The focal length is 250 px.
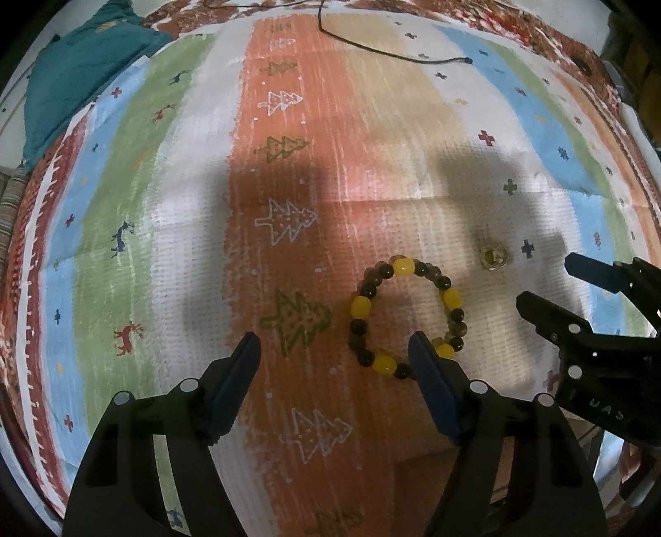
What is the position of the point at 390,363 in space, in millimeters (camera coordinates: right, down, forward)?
(32, 52, 138)

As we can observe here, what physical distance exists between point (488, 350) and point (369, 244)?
0.369 ft

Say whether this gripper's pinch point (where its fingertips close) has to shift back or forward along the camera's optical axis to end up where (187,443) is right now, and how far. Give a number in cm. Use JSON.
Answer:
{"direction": "back", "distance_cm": 8.4}

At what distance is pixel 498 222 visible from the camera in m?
0.171

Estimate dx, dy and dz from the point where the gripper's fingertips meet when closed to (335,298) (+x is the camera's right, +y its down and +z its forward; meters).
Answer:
(0.001, -0.019, 0.022)

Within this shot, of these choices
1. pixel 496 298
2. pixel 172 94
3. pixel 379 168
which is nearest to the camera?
pixel 496 298

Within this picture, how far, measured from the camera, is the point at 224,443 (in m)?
0.122

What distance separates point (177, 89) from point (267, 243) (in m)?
0.260

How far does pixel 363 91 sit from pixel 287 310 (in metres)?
0.215

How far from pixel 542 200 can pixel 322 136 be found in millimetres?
213

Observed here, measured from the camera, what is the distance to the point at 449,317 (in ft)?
0.499

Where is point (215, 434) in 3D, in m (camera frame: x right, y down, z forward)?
(-0.037, 0.051, 0.061)

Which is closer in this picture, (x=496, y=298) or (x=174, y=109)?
(x=496, y=298)

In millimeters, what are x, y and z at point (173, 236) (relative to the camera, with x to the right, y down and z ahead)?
(-117, -27, 157)

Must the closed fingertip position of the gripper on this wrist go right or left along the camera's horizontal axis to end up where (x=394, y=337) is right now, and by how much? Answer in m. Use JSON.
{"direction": "right", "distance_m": 0.036}

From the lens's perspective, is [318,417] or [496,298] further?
[496,298]

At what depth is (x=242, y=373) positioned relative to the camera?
0.297ft

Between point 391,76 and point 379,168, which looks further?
point 391,76

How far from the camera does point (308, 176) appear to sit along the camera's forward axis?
0.569ft

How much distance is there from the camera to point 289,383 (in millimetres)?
134

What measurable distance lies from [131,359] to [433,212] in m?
0.252

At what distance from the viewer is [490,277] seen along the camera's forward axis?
0.161 m

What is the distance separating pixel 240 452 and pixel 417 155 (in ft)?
0.814

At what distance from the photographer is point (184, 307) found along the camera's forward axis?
0.479 ft

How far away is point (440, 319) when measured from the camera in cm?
15.1

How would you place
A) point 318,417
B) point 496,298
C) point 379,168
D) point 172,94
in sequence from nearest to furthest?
point 318,417
point 496,298
point 379,168
point 172,94

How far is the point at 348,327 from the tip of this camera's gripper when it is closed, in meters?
0.019
